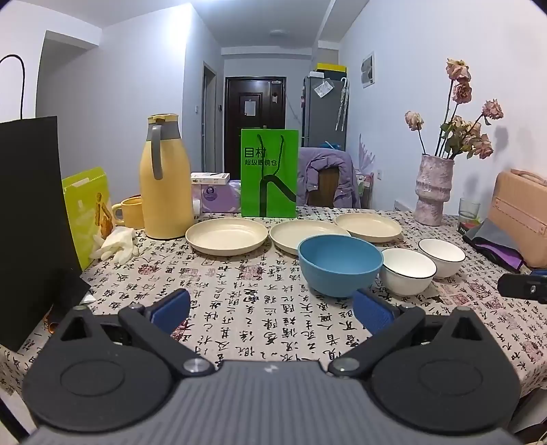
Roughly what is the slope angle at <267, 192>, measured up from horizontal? 88 deg
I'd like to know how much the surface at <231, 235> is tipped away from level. 2 deg
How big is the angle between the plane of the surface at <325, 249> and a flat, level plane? 58 deg
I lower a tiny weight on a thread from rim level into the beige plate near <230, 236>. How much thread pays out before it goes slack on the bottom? 2.5 centimeters
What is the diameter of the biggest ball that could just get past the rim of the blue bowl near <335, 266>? 14.5 centimeters
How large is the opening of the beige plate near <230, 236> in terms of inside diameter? 18.8 centimeters
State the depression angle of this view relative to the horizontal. 20 deg
